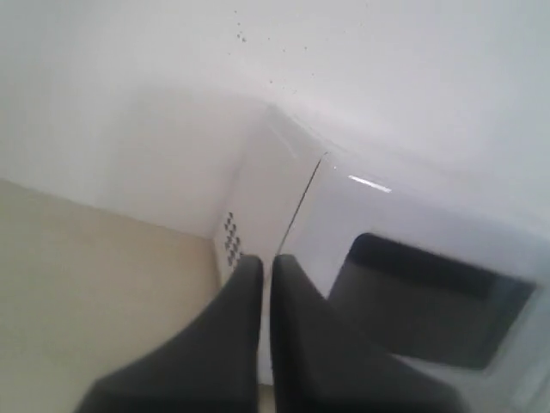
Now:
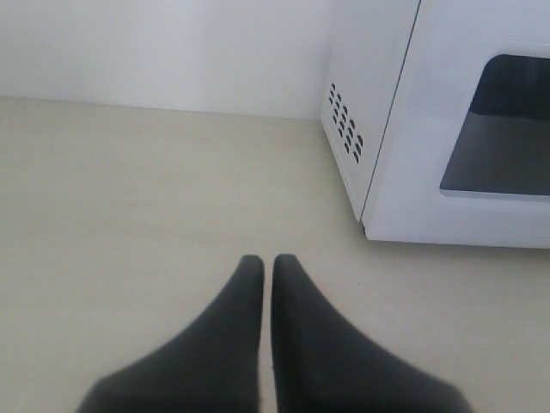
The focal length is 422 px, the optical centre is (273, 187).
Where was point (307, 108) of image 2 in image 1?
[202, 227]
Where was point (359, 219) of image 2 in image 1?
hidden
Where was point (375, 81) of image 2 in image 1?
[268, 225]
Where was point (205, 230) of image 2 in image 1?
[67, 343]
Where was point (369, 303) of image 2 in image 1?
out of view
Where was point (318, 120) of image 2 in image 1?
[210, 239]
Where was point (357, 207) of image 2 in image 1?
hidden
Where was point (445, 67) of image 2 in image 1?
[325, 232]
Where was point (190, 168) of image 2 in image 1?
[66, 268]
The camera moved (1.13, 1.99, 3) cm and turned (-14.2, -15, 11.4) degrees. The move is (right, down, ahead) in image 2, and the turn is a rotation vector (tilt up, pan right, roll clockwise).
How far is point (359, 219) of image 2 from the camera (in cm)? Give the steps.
In image 1: hidden, so can't triangulate
Depth ≈ 43.4 cm
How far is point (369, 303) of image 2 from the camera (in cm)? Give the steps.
In image 1: out of view, so can't triangulate
Depth ≈ 37.1 cm
